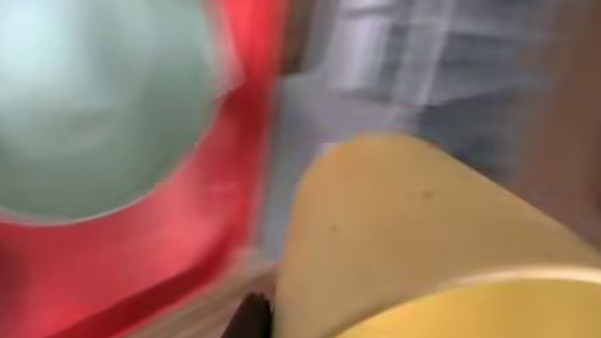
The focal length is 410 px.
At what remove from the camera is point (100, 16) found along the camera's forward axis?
0.18m

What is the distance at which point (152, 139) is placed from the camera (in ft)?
0.65

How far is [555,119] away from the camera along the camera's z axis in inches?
30.70

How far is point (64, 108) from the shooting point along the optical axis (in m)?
0.18

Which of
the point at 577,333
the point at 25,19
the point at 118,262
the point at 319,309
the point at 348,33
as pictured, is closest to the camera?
the point at 319,309

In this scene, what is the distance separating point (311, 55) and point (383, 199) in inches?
8.51

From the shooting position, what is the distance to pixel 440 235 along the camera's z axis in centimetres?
6.6

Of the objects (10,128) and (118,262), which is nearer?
(10,128)

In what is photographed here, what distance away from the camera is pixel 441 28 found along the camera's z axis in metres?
0.40

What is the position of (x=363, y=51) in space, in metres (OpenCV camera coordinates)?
(0.040, -0.075, 0.263)

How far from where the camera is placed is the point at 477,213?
7.1 cm

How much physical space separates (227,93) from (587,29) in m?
0.73

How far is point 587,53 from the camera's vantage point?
0.73m

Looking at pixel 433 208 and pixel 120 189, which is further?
pixel 120 189

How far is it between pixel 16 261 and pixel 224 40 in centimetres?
16.3

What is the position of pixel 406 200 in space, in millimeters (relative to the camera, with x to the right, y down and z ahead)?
(20, 6, 80)

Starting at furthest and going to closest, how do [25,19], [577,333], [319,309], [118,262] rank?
1. [118,262]
2. [25,19]
3. [577,333]
4. [319,309]

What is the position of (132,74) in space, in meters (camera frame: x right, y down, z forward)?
(-0.087, -0.049, 0.203)

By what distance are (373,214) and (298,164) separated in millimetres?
234

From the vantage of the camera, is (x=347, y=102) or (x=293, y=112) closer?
(x=347, y=102)

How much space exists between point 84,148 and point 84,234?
1.99 inches

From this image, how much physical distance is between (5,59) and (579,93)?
0.86m

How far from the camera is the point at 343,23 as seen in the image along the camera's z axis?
26.3cm
